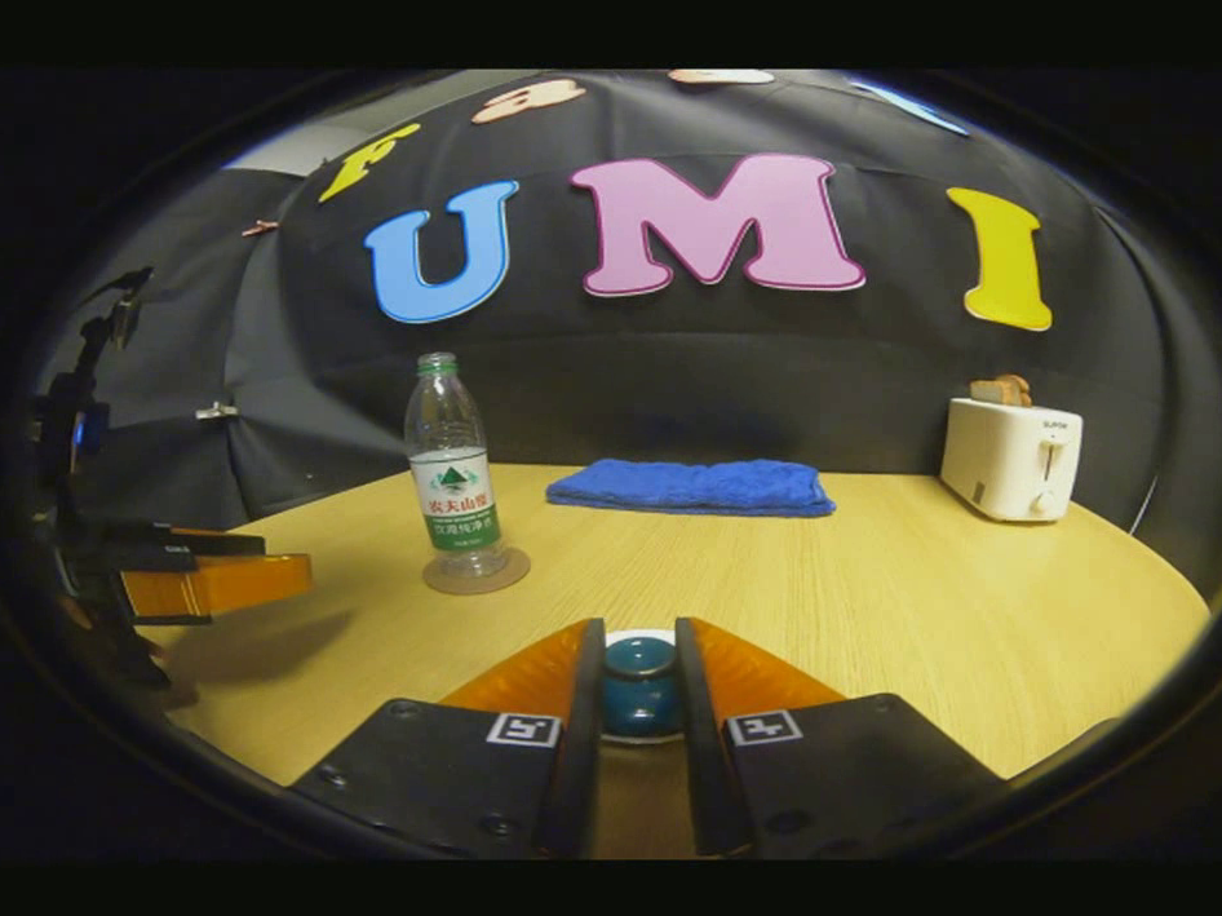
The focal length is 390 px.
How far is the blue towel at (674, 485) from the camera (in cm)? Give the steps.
Real size: about 34.3 cm
Opposite edges: (553, 483), (822, 489)
Size in the image = sqrt((822 - 553)^2 + (489 - 483)^2) = 269 px
Distance = focal length * real size / size in the image = 390 * 34.3 / 269 = 49.7 cm
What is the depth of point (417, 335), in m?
0.574
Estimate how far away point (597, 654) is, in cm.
11.8
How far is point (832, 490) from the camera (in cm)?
48.2
